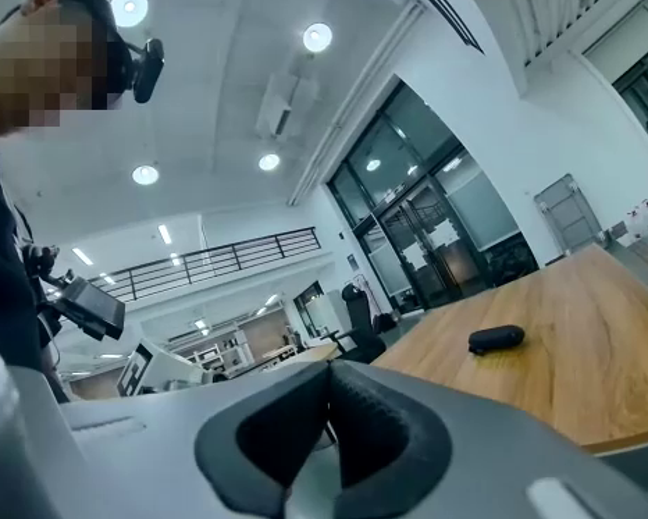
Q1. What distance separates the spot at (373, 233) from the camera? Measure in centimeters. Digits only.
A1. 503.4

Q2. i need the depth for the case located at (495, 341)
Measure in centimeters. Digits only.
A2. 39.0

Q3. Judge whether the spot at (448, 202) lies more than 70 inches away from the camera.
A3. Yes

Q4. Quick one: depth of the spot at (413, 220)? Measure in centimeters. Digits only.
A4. 399.7

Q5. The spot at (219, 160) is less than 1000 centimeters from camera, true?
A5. Yes

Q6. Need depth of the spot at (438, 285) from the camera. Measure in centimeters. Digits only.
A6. 387.0

